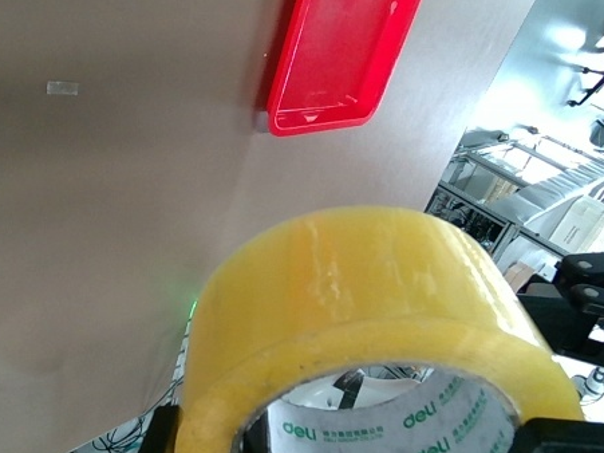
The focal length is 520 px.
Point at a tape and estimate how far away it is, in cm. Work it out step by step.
Pixel: (336, 292)
Opposite edges: (186, 370), (561, 370)
Size in pixels = 561 − 186 = 375 px
Actual size ≈ 9.2 cm
Distance = focal length × actual size / size in pixels = 520 × 9.2 / 375 = 12.8 cm
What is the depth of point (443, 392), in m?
0.179
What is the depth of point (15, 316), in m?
0.618
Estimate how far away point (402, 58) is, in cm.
89.7
